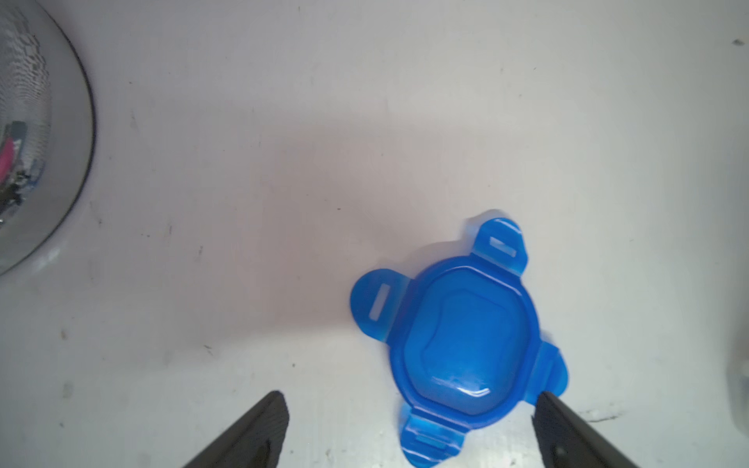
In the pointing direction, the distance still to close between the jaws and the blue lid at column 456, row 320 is 50 millimetres.
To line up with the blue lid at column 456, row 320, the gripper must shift right.
